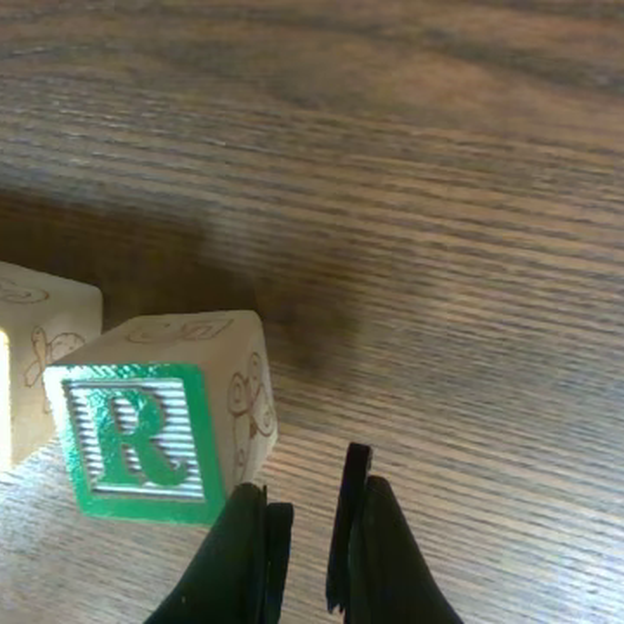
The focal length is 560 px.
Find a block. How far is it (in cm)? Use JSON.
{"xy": [160, 392], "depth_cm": 9.1}
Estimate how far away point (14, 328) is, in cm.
9.8
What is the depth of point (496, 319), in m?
0.102
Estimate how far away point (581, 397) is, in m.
0.102
